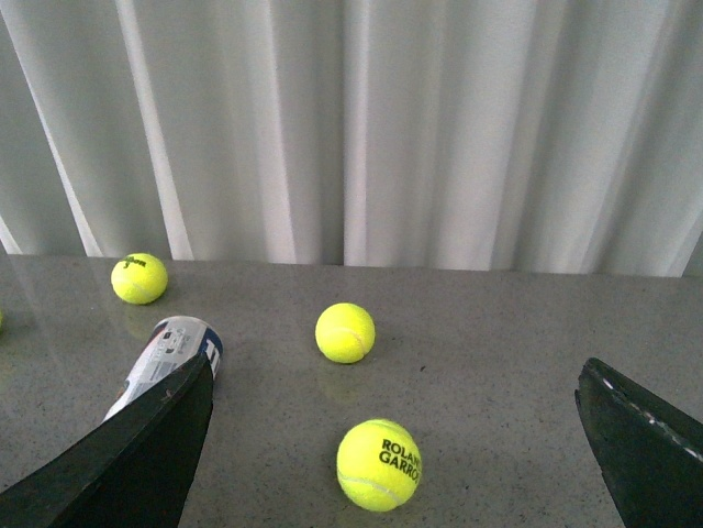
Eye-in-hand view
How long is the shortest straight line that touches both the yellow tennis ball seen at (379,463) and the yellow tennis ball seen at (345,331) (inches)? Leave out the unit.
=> 5
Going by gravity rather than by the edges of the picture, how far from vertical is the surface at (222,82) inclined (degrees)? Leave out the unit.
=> 8
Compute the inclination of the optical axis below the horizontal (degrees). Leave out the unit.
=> 28
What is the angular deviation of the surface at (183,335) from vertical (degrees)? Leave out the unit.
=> 80
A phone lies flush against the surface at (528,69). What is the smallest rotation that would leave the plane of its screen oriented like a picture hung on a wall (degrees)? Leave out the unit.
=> 1
